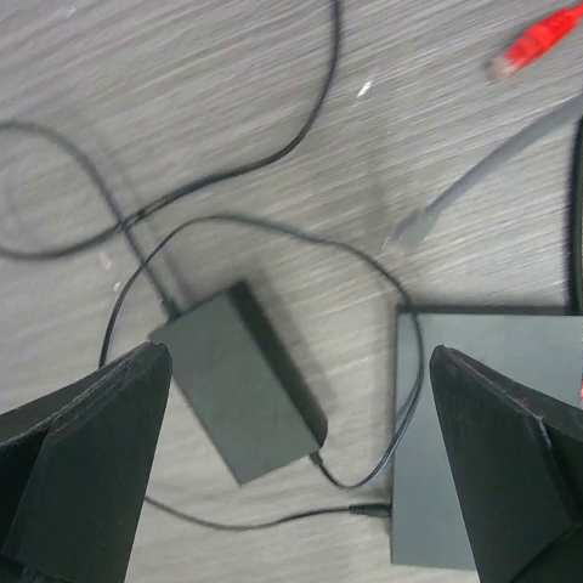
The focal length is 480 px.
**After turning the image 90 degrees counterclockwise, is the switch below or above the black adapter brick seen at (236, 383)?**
above

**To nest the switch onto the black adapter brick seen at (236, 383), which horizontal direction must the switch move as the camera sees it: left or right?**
left

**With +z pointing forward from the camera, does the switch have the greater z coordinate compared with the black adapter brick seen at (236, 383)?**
no

